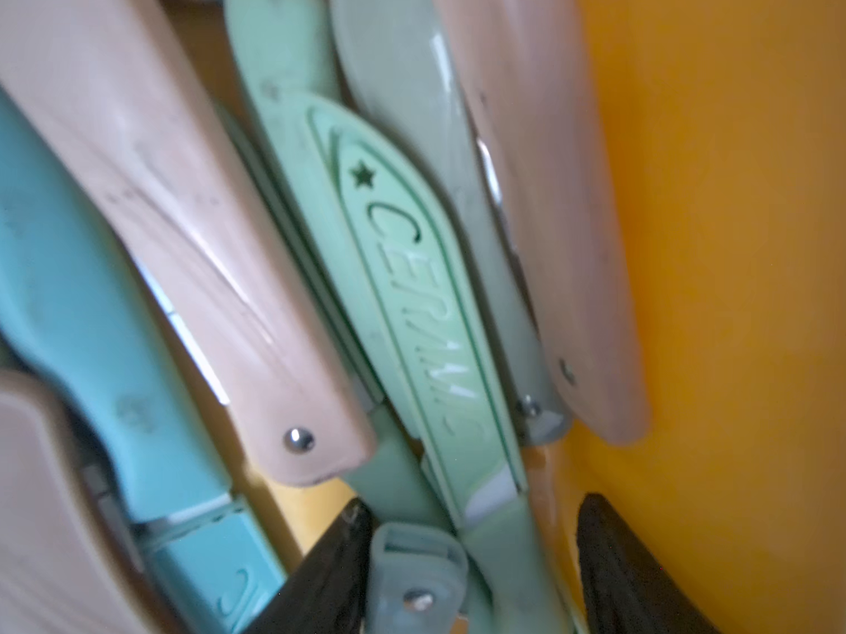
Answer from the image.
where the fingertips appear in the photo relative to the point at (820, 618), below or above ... above
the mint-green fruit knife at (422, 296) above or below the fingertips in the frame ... above
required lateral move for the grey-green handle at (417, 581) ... left
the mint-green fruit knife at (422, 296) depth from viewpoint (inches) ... 3
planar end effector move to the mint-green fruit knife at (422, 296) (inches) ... 0 to the left; 2 up
